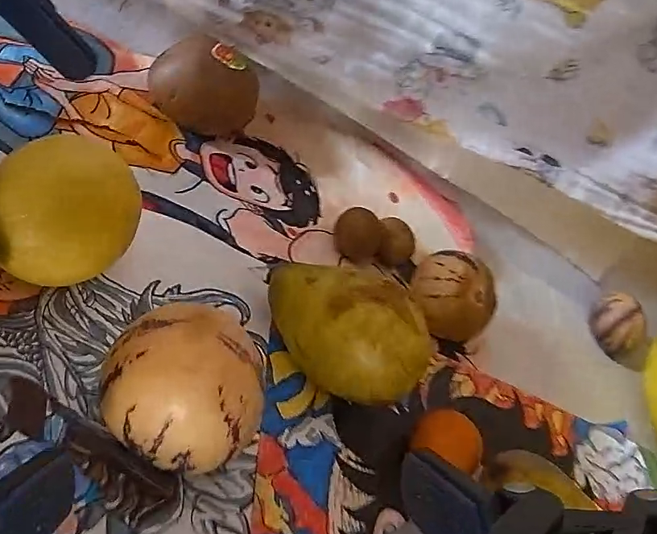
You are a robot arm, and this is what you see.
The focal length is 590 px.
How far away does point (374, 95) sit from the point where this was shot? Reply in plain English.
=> The photo places point (374, 95) at a depth of 0.356 meters.
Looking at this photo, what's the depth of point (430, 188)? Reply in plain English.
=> Seen from the camera, point (430, 188) lies at a depth of 0.415 meters.
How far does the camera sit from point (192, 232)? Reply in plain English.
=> From the lens, point (192, 232) is about 0.266 meters away.
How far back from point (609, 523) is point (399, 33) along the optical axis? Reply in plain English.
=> Point (399, 33) sits deeper in the scene than point (609, 523), by 0.235 meters.
